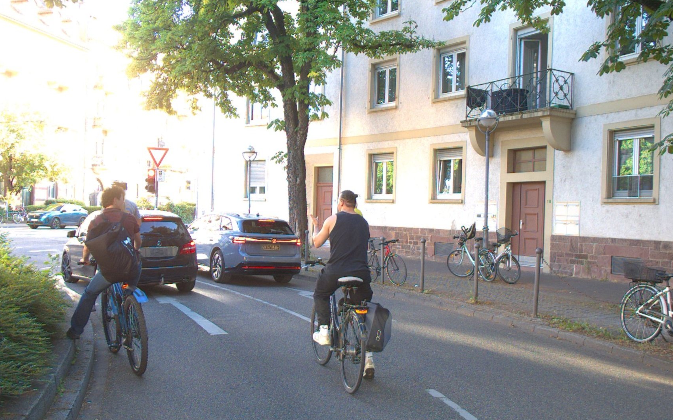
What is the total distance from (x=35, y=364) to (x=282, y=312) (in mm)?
5610

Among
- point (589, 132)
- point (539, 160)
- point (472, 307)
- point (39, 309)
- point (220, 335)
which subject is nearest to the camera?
point (39, 309)

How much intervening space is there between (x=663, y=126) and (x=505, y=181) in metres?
4.75

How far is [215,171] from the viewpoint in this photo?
28251mm

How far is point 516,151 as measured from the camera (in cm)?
1810

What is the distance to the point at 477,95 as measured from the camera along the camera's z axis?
18.1m

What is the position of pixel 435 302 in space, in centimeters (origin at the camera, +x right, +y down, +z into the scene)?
(184, 163, 1186)

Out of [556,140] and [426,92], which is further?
[426,92]

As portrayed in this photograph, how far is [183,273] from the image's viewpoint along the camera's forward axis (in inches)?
463

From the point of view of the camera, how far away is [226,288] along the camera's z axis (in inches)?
508

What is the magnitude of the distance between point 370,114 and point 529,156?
6.34 meters

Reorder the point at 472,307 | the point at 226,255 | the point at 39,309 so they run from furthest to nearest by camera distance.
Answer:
the point at 226,255
the point at 472,307
the point at 39,309

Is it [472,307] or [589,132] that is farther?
[589,132]

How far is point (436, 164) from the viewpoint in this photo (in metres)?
20.4

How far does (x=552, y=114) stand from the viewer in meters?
15.7

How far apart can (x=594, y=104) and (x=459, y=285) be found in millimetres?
5644

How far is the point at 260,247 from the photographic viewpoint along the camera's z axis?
13.8m

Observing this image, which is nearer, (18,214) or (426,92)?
(426,92)

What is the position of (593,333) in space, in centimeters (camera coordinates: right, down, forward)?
(345, 158, 866)

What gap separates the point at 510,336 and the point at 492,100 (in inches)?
393

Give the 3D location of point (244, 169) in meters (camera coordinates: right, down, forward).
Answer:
(-3.92, -1.65, 27.28)

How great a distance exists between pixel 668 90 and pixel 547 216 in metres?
7.08

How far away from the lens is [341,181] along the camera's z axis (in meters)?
23.7
